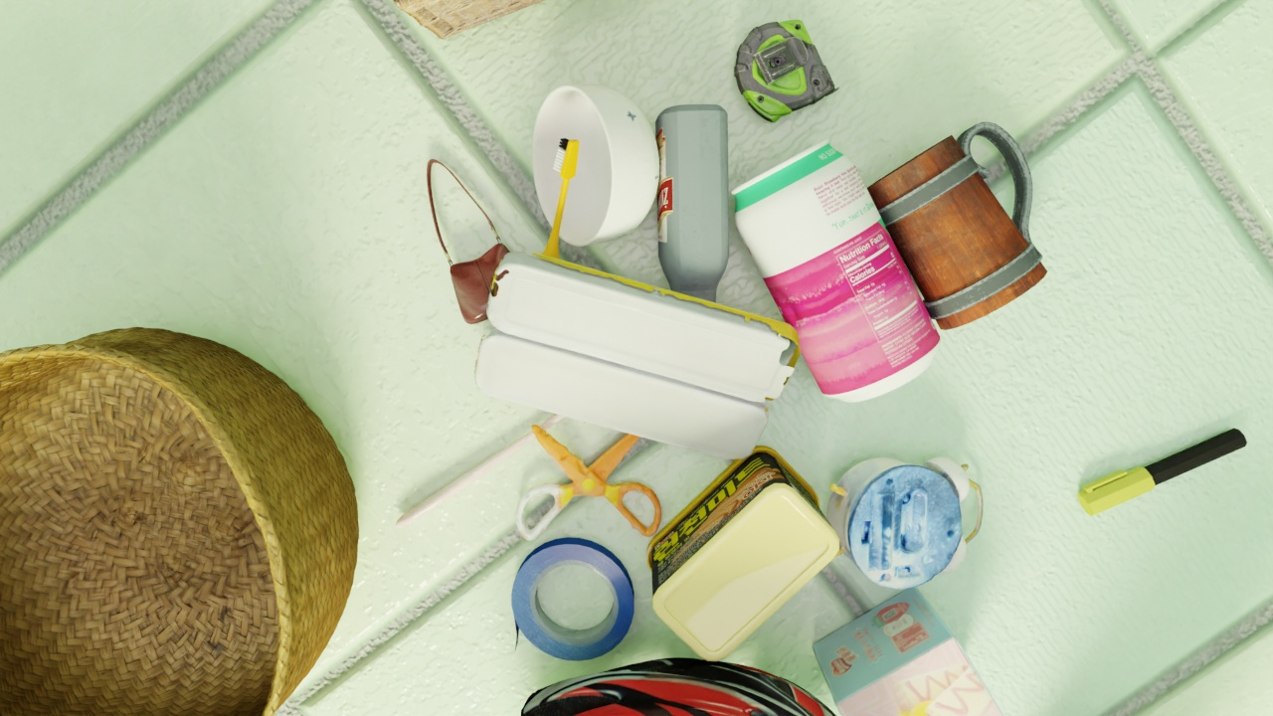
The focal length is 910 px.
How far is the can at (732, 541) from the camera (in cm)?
64.3
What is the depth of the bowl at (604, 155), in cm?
61.5
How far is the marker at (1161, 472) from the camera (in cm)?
67.5
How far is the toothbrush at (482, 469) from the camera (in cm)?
68.2
